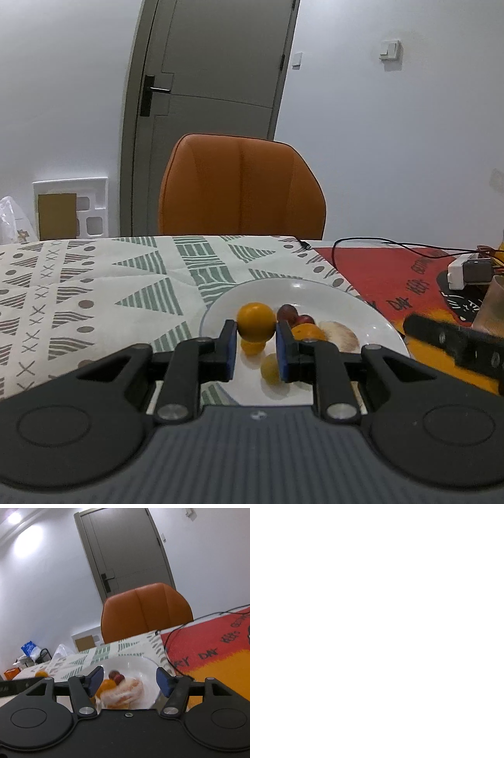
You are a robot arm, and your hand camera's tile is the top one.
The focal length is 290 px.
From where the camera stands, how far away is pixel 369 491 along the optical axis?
3.4 centimetres

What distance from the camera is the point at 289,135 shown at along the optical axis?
4.825 feet

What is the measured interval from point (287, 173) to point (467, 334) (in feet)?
2.29

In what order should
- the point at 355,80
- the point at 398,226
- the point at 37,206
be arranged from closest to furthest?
the point at 398,226 → the point at 355,80 → the point at 37,206

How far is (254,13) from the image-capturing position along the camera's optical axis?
1.22 metres

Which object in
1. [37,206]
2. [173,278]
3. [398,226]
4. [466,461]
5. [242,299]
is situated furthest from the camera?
[37,206]

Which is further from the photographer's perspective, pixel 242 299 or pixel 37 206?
pixel 37 206

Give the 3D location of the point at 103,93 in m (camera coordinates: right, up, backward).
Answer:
(-0.760, 0.811, -1.168)

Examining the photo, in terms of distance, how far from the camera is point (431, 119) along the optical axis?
2.278 ft

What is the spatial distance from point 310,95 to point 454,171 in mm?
860

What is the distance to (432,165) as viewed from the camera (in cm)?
71.9

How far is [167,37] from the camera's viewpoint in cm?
114.3

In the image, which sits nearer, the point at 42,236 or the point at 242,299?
the point at 242,299

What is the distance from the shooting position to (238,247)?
0.46 meters

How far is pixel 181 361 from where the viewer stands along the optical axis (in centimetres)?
8.5

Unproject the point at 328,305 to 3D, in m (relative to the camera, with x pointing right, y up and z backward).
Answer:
(0.088, -0.061, -0.319)

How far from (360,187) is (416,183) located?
26.1 cm

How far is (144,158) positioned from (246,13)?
3.337 feet

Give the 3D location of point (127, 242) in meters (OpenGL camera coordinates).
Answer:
(-0.191, 0.015, -0.417)

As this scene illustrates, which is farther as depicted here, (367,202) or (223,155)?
(367,202)

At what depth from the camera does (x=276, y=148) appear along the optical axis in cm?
77.5

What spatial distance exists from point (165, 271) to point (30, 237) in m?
1.32

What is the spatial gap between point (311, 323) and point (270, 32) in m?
1.68
